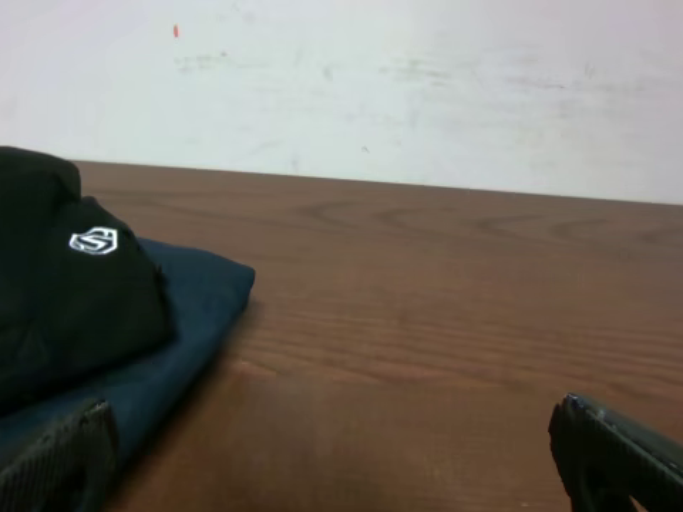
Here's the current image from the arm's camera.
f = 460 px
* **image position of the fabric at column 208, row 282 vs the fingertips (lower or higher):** higher
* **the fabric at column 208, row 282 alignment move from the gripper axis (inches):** left 3.2, then down 2.9
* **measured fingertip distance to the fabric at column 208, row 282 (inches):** 8.7
